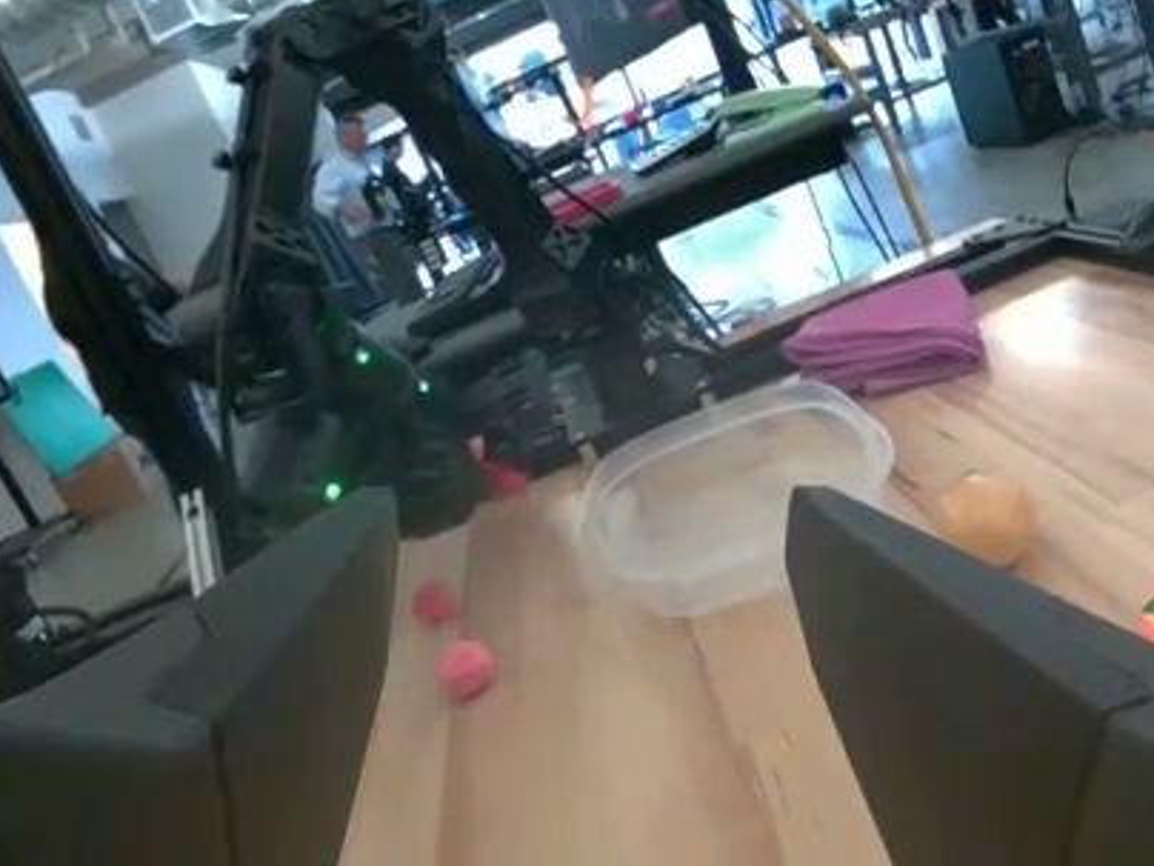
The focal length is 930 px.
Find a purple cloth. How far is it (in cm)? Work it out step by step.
Position in the image: (889, 341)
Endpoints: (797, 367), (972, 316)
Size in the image = sqrt((972 - 797)^2 + (367 - 316)^2) = 182 px
Real size ≈ 12.4 cm
Depth = focal length * real size / size in the image = 930 * 12.4 / 182 = 63.4 cm
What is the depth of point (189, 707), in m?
0.058
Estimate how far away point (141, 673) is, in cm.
6.2
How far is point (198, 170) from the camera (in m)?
4.990
